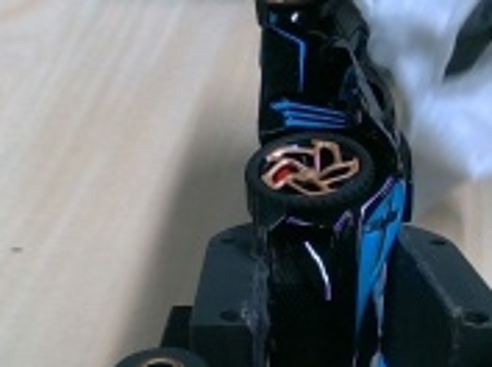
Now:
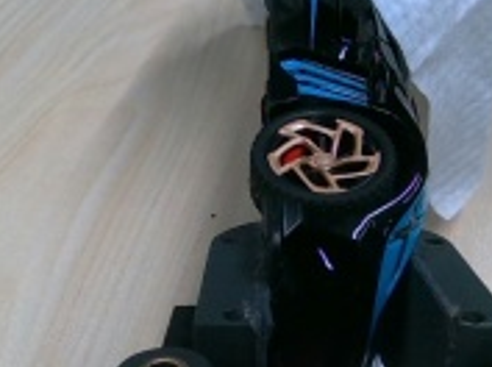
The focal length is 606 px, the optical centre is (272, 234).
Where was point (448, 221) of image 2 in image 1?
hidden
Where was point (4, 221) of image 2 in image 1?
out of view
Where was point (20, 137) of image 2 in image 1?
out of view
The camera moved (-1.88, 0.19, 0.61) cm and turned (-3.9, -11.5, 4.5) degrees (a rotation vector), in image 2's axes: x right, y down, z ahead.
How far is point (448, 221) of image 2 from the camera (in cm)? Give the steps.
Same point in image 1: hidden, so can't triangulate
Estimated depth ≈ 17.1 cm
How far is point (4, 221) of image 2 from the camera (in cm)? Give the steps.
Same point in image 1: out of view, so can't triangulate
Estimated depth ≈ 16.5 cm
